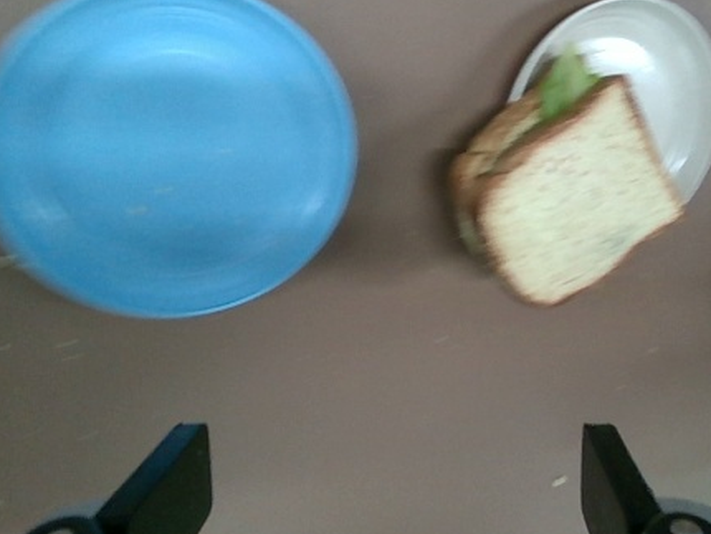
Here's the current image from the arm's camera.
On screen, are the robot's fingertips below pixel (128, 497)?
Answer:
No.
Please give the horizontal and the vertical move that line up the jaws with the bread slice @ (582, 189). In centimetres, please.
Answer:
Right: 10.2cm and up: 4.4cm.
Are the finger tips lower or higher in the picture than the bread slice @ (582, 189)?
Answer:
Lower.
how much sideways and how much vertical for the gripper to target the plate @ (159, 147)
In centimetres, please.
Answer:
Left: 15.3cm and up: 7.1cm.
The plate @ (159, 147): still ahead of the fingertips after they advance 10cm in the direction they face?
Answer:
Yes.
